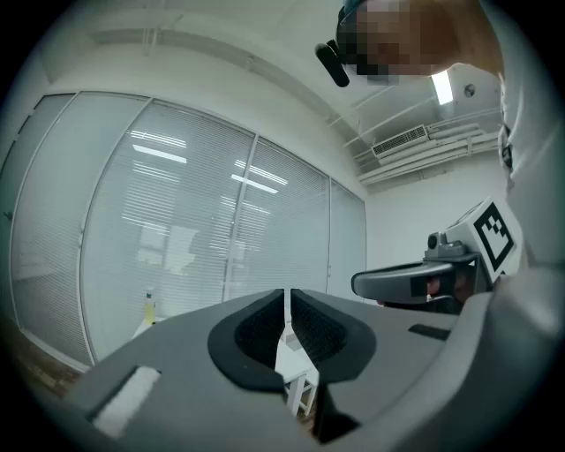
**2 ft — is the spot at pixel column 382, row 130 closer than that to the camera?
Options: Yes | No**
No

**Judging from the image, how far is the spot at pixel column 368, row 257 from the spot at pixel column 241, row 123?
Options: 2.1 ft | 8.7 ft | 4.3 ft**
8.7 ft

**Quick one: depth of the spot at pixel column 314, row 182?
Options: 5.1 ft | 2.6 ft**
5.1 ft

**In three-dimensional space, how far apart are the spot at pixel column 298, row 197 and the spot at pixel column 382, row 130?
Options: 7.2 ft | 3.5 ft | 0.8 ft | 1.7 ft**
7.2 ft

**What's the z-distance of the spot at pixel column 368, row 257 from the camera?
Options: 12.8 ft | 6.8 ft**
6.8 ft

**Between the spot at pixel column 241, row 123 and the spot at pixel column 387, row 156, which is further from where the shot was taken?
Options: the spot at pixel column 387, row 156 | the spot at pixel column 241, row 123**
the spot at pixel column 387, row 156

